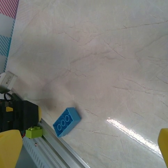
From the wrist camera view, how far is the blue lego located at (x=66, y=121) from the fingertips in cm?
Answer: 19.0
